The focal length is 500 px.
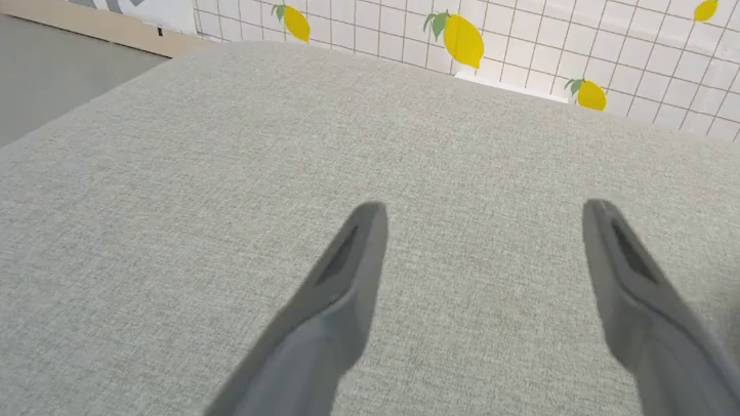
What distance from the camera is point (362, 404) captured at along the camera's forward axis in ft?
0.613

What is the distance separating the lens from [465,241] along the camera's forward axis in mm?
246

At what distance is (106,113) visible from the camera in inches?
14.07

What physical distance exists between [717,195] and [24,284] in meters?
0.371

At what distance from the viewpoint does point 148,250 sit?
248mm

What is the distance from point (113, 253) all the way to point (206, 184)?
0.057 meters

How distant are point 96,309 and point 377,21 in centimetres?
81.8

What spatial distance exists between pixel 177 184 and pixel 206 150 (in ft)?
0.111

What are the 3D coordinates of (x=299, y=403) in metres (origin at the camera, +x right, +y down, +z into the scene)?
(-0.009, 0.027, 0.072)

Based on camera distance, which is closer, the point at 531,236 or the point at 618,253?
the point at 618,253

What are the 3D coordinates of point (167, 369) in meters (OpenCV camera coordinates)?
(-0.073, 0.059, 0.202)

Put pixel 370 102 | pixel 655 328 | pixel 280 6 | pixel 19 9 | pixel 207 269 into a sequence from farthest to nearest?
1. pixel 19 9
2. pixel 280 6
3. pixel 370 102
4. pixel 207 269
5. pixel 655 328

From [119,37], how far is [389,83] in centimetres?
102.7

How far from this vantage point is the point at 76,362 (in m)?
0.206

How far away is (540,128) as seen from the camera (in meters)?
0.348

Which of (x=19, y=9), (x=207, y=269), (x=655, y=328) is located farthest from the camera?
(x=19, y=9)

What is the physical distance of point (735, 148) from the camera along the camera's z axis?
1.142 ft

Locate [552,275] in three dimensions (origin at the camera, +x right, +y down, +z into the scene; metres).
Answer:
(0.087, 0.032, 0.228)

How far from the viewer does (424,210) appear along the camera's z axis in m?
0.265

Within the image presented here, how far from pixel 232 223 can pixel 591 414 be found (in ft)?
0.602

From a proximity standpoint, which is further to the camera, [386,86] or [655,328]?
[386,86]

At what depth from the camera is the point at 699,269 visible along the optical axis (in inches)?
9.08

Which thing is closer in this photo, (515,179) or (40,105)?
(515,179)
